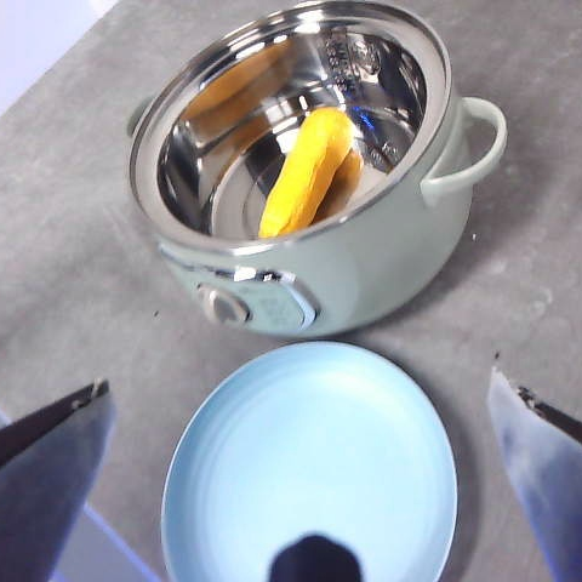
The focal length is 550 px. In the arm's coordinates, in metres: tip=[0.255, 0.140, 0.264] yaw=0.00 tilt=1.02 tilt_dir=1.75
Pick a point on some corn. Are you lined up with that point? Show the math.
Corn: at (312, 170)
Going straight down, the gripper lands at: (418, 568)
Offset right in the image: about -0.040 m
Offset up in the image: about 0.260 m
Image right, in the arm's axes = (cos(yaw), sin(yaw)) = (cos(0.00), sin(0.00)) = (1.000, 0.000)
Image up, in the arm's axes = (-sin(yaw), cos(yaw)) = (0.000, 1.000)
Move = offset right * image right + offset up * image up = -0.040 * (1.000, 0.000) + 0.260 * (0.000, 1.000) = (-0.040, 0.260) m
Target = tip + move = (0.255, 0.140) + (-0.040, 0.260) = (0.215, 0.400) m
Distance to move = sqrt((-0.040)^2 + 0.260^2) = 0.263 m
Lined up (within 0.02 m)? 0.263 >= 0.02, so no
